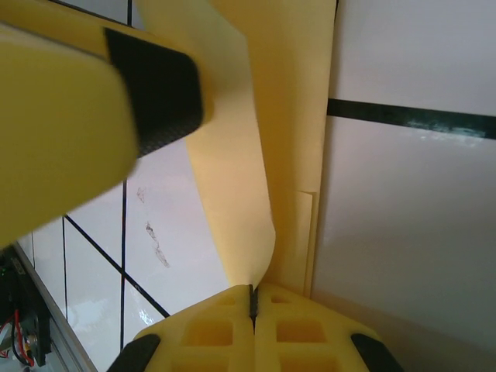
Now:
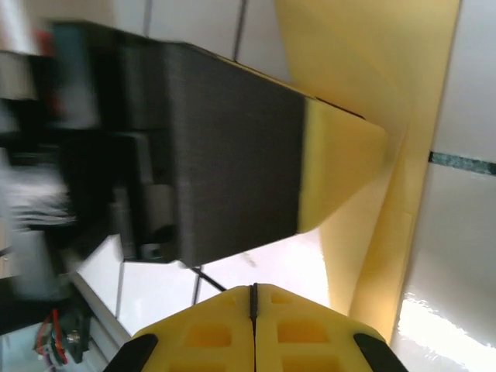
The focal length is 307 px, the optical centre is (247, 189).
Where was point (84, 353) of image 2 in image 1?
[46, 355]
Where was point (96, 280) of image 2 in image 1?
[48, 278]
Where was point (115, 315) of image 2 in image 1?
[65, 316]
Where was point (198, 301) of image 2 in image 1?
[122, 305]
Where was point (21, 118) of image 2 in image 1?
out of view
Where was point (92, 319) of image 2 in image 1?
[51, 320]
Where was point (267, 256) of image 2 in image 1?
[173, 253]
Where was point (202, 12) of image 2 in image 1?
out of view
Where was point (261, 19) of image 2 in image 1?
out of view
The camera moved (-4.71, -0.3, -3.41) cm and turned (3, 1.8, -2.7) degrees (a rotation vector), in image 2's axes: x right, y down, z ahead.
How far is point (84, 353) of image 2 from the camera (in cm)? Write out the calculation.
Match in image 1: (46, 355)
Lens distortion: small
Corrected for the turn = (46, 355) rotated by (-3, -1.8, 2.7) degrees = (17, 370)
Parallax in x = 17 - 84 = -67 px
Pixels from centre = 17 - 247 = -230 px
Depth = (focal length * move right - pixels from centre * move ahead) / parallax = (307 * (-4.71) - (-230) * (-3.41)) / (-67) = (-1445.97 - 784.3) / (-67) = -2230.27 / (-67) = 33.3 cm
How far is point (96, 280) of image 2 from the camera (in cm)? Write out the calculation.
Match in image 1: (48, 278)
Lens distortion: small
Corrected for the turn = (48, 278) rotated by (-3, -1.8, 2.7) degrees = (26, 288)
Parallax in x = 26 - 96 = -70 px
Pixels from centre = 26 - 247 = -221 px
Depth = (focal length * move right - pixels from centre * move ahead) / parallax = (307 * (-4.71) - (-221) * (-3.41)) / (-70) = (-1445.97 - 753.61) / (-70) = -2199.58 / (-70) = 31.4 cm
